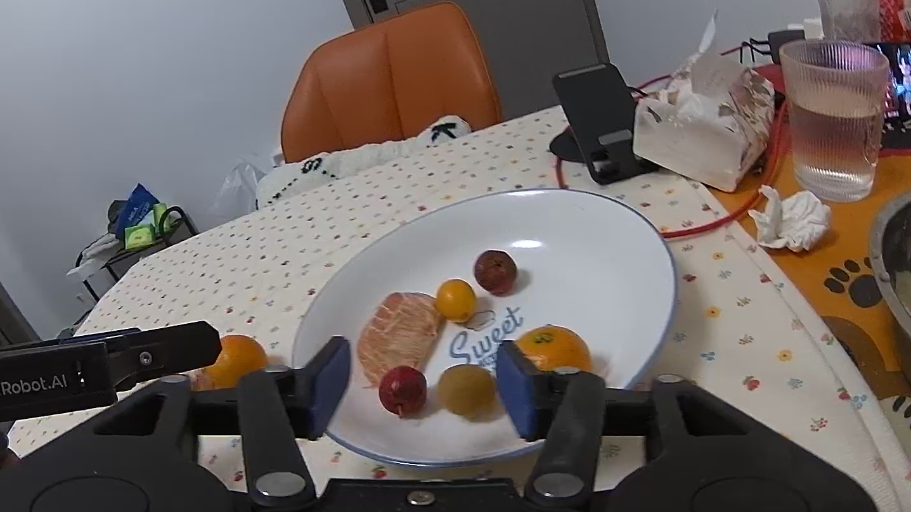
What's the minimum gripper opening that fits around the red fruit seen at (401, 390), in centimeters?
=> 2.2 centimeters.
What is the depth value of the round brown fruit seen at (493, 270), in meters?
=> 0.275 meters.
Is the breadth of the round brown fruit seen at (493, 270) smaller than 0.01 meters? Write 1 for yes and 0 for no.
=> 0
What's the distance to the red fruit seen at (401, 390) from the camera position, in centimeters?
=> 21.4 centimeters.
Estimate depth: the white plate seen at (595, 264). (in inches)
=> 10.1 inches.
